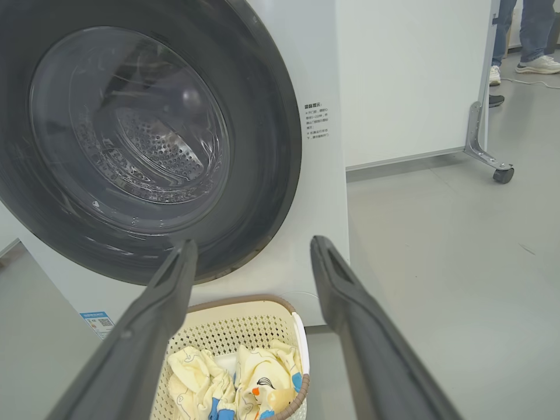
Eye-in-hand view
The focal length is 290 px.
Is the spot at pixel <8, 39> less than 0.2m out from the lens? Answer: No
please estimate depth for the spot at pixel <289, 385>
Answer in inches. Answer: 18.0in
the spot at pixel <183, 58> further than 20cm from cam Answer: Yes
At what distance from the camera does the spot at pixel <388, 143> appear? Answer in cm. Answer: 109.3cm
